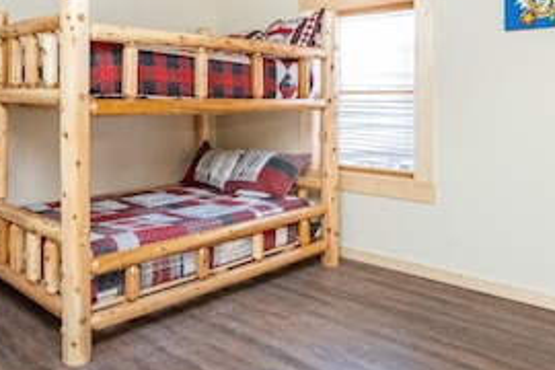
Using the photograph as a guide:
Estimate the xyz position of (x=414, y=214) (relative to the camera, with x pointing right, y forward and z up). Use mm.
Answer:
(907, 3809, -173)

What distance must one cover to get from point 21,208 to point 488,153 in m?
2.75

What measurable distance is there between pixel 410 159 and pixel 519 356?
5.01 feet

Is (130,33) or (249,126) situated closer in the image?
(130,33)

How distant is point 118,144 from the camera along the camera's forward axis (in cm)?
428

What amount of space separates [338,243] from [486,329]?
1.31 m

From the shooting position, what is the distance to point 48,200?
152 inches

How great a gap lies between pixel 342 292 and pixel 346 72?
1645 mm

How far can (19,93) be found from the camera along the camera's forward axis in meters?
2.81

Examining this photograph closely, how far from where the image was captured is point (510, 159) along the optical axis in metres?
3.32

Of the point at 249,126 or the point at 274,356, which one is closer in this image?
the point at 274,356

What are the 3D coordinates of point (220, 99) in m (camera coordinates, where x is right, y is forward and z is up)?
(-0.33, 3.15, 0.50)

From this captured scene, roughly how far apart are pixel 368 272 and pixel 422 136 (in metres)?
0.98

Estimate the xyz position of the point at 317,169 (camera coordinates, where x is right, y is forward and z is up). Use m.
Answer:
(0.29, 4.19, 0.14)

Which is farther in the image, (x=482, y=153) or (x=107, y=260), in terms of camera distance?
(x=482, y=153)

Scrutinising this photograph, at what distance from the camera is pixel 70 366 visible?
257 centimetres

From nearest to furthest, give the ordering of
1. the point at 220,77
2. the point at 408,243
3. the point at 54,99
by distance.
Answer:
the point at 54,99
the point at 220,77
the point at 408,243

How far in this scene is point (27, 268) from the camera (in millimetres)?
2979

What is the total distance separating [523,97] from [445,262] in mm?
1149

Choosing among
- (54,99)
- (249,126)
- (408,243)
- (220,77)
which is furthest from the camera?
(249,126)

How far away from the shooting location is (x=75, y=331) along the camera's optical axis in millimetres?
2577

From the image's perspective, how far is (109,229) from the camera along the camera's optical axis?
293 cm

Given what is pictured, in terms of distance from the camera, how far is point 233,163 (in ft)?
13.9
